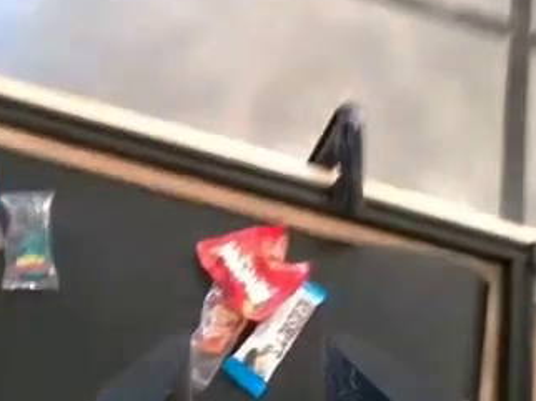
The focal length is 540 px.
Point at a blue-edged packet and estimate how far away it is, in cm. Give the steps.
Location: (253, 363)
Edges: (238, 384), (317, 285)
Span in pixels = √((317 - 238)² + (384 - 285)²) = 127 px
Actual span ≈ 9.5 cm
Depth = focal length × actual span / span in pixels = 540 × 9.5 / 127 = 40.4 cm
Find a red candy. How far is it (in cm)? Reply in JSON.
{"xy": [242, 255], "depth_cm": 40.8}
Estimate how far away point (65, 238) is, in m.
0.406
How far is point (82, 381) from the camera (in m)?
0.370
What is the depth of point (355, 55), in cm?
165.2
